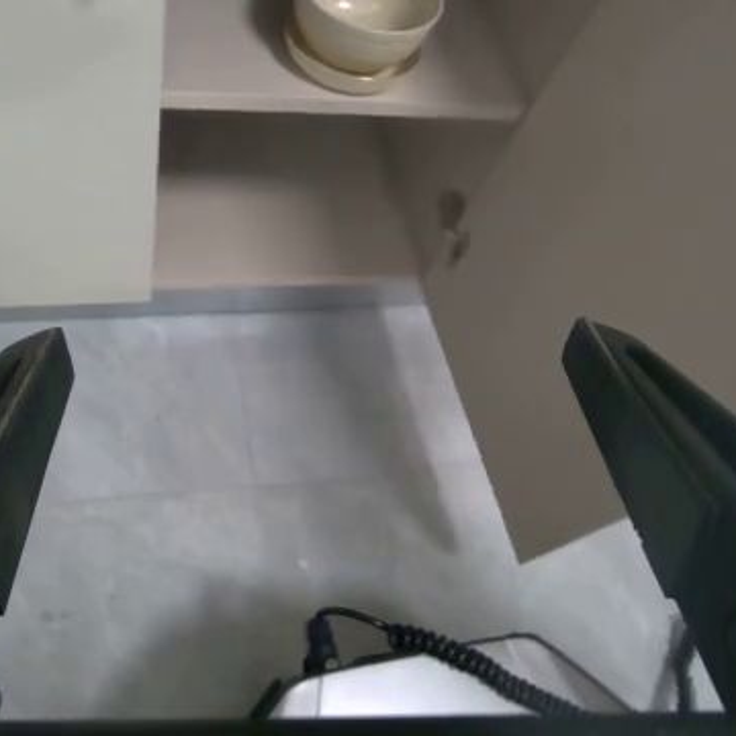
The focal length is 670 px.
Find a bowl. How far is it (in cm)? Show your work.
Pixel: (362, 33)
Endpoints: (305, 36), (424, 36)
Apparent size = 424 - 305 = 119 px
Physical size ≈ 11.0 cm
Distance = focal length * physical size / apparent size = 670 * 11.0 / 119 = 61.9 cm
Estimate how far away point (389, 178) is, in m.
0.97
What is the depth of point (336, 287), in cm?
90.6
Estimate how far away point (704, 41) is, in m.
0.50
